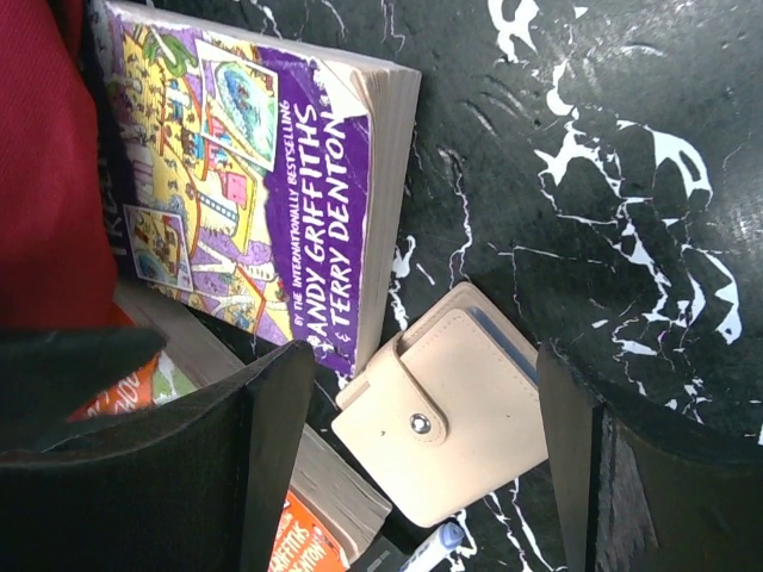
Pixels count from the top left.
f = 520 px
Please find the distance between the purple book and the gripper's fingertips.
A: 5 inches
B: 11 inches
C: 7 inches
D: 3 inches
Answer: A
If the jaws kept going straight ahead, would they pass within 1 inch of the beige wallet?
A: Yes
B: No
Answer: B
